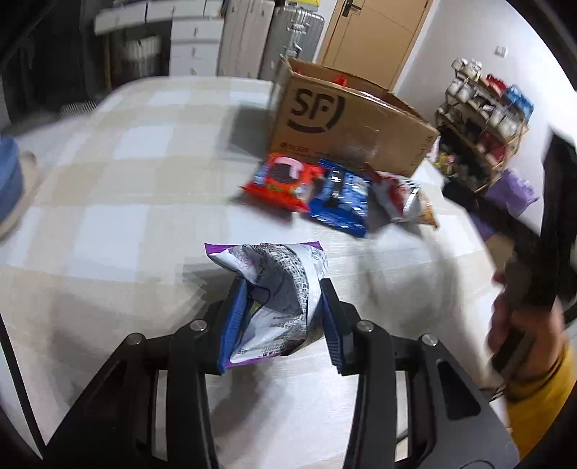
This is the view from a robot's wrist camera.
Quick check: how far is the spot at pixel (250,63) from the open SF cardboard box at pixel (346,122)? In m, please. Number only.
1.636
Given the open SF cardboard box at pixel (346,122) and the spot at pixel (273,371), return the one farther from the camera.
open SF cardboard box at pixel (346,122)
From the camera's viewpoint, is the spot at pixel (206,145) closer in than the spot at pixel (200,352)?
No.
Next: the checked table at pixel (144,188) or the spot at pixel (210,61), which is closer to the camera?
checked table at pixel (144,188)
